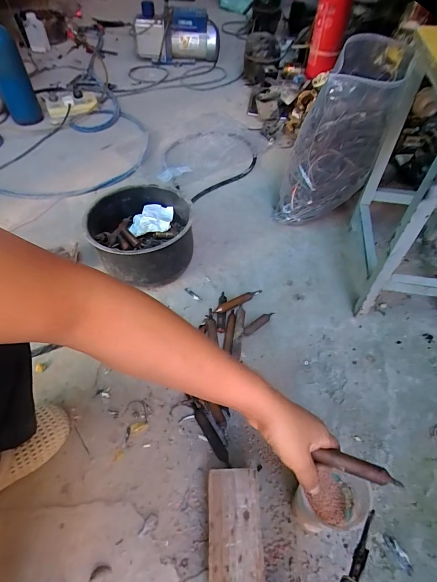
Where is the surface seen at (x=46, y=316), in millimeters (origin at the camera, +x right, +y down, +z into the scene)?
(-128, 19, 245)

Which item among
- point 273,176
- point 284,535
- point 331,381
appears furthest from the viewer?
point 273,176

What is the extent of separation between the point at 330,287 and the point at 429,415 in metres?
0.315

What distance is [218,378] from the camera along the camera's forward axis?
1.067ft

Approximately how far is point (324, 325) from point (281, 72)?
4.002ft

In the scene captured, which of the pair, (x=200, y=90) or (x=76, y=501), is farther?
(x=200, y=90)

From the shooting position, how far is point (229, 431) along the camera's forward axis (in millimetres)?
575

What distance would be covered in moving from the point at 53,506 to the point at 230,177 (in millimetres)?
903

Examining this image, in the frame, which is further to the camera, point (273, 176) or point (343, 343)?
point (273, 176)

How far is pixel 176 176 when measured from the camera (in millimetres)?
1008

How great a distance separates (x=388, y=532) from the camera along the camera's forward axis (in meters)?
0.488

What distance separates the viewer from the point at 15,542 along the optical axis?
1.534 feet

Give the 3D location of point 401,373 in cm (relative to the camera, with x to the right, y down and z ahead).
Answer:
(35.3, 15.9, 63.4)

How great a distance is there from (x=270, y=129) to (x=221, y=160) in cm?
23.5

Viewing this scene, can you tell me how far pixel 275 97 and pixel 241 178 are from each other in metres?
0.439

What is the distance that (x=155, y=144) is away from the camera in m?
1.130

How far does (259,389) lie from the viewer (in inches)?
13.42

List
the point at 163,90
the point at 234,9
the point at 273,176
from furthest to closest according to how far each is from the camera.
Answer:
the point at 234,9 → the point at 163,90 → the point at 273,176

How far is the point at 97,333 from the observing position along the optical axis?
27.7cm

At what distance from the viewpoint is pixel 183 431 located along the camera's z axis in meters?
0.574

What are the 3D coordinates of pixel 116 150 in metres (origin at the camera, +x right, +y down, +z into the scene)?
(-0.342, -0.471, 1.099)

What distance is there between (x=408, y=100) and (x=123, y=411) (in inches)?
30.39

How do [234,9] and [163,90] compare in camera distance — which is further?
[234,9]
